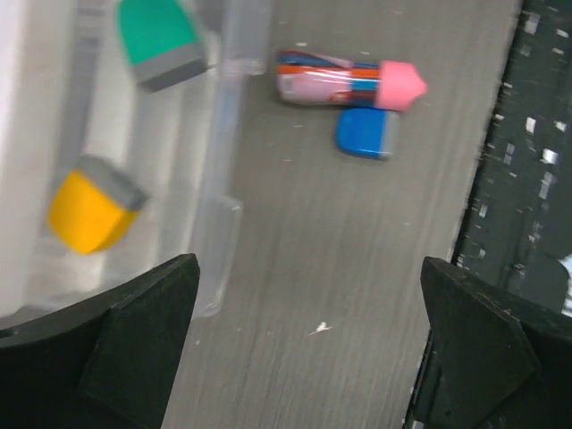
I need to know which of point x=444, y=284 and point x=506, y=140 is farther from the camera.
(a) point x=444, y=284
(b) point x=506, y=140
b
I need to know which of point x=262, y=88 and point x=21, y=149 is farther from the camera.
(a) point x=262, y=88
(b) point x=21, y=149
a
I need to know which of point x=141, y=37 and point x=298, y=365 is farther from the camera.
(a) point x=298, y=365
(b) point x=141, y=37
a
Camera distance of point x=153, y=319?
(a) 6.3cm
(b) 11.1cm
b
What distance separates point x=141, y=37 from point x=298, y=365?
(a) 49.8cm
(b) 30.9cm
b
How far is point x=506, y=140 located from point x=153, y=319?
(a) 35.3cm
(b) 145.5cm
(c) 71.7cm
a
